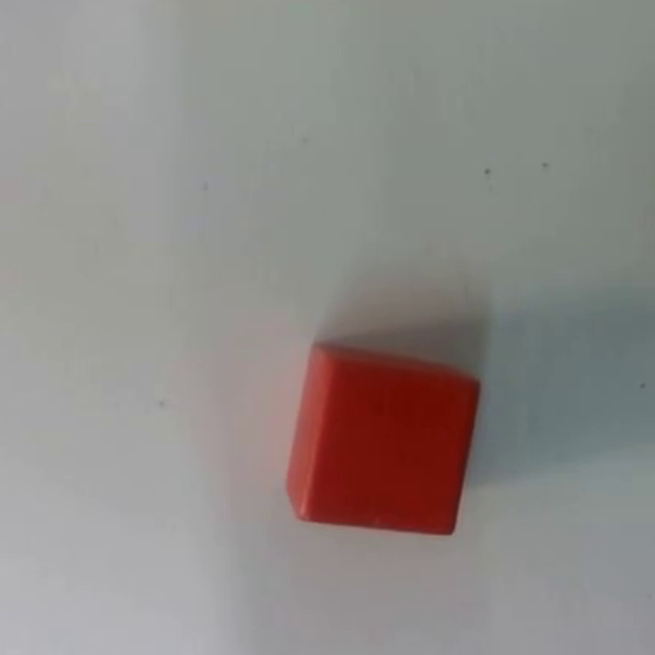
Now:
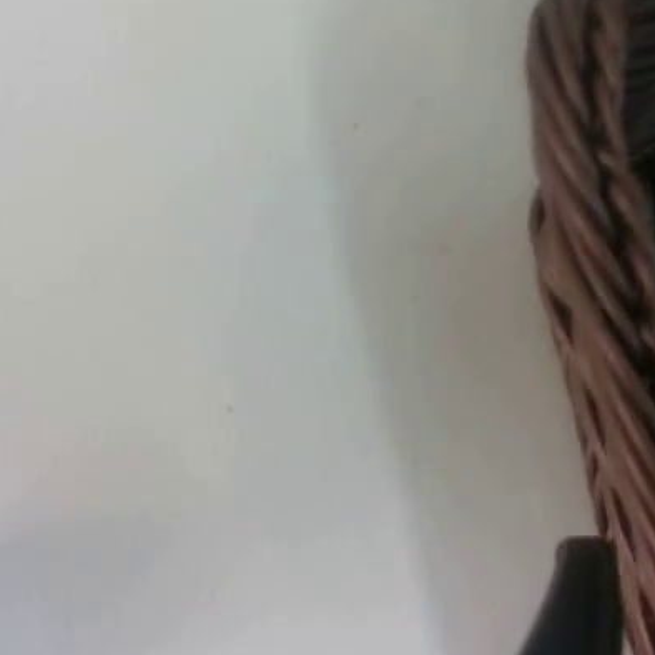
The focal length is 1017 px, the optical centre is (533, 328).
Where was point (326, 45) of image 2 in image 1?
out of view
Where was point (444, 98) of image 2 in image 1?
out of view
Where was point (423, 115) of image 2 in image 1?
out of view
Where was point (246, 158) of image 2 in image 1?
out of view
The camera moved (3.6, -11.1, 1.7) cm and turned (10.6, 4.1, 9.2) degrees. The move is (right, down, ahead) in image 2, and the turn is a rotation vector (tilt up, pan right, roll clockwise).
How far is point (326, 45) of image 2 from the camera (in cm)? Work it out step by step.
Same point in image 1: out of view, so can't triangulate
Depth ~ 23.8 cm
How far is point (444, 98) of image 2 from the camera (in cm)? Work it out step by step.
Same point in image 1: out of view, so can't triangulate
Depth ~ 24.8 cm
